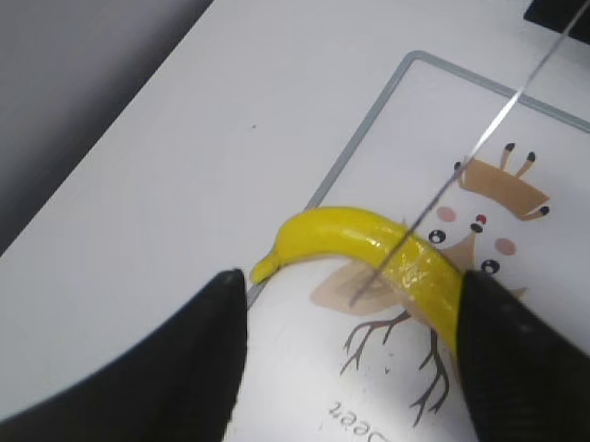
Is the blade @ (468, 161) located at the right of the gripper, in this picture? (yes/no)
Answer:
Yes.
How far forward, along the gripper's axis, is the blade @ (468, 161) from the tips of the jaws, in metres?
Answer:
0.231 m.
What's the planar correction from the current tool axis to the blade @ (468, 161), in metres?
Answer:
Right 0.081 m, then down 0.044 m.
